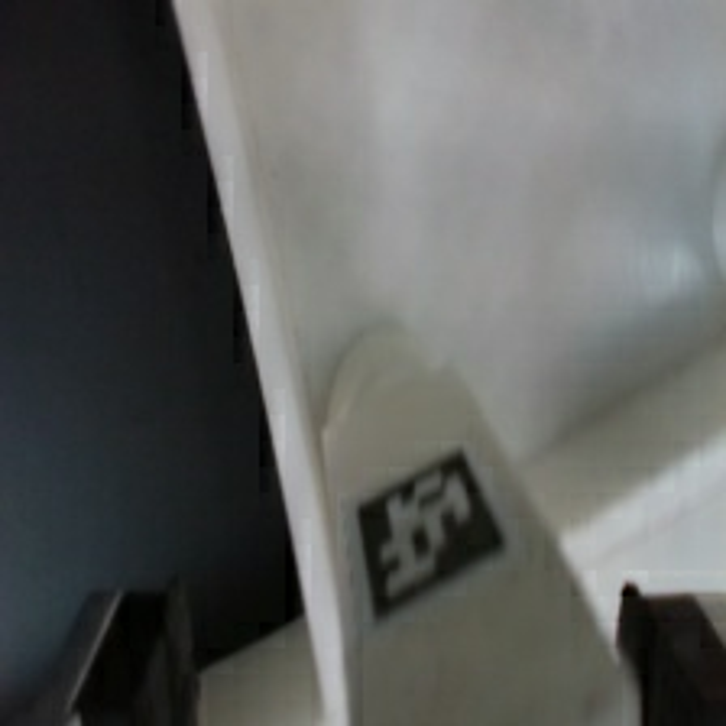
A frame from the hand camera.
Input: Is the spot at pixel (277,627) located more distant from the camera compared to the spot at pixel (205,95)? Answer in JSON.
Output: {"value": true}
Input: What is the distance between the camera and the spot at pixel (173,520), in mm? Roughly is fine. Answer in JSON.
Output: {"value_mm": 142}
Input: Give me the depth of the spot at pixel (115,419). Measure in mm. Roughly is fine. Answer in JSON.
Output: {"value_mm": 136}
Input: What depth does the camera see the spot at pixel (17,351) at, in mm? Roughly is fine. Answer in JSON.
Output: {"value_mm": 131}
